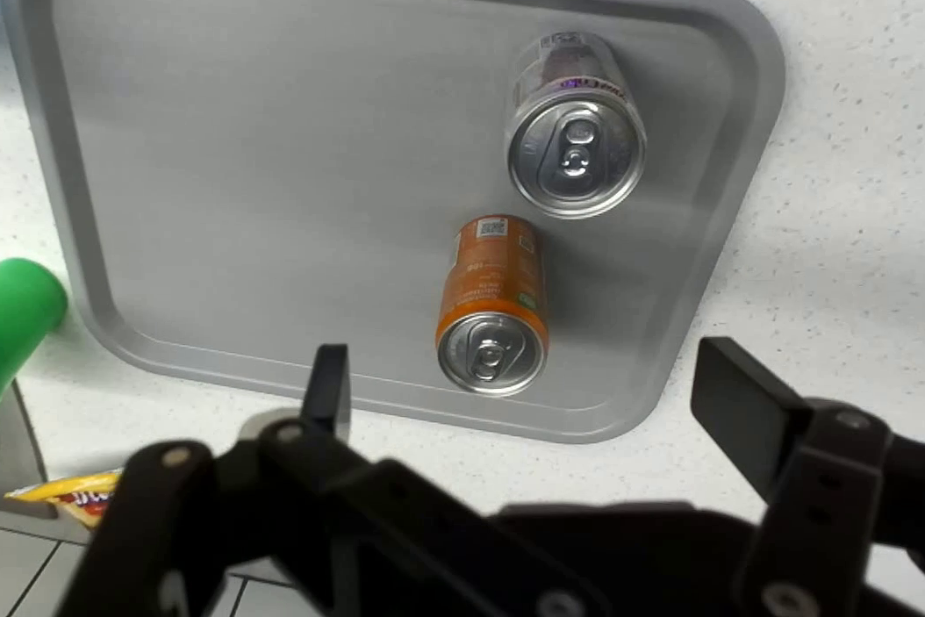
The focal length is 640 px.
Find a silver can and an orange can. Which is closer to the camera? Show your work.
Silver can: pixel (577, 130), depth ≈ 24.9 cm
Orange can: pixel (492, 293), depth ≈ 31.4 cm
Depths: 24.9 < 31.4
Closer: silver can
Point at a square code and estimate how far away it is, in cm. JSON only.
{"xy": [491, 226], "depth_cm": 37.3}
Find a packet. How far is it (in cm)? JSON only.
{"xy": [75, 493], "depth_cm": 59.0}
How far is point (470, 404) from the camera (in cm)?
47.0
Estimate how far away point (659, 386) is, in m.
0.425
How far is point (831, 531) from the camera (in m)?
0.079
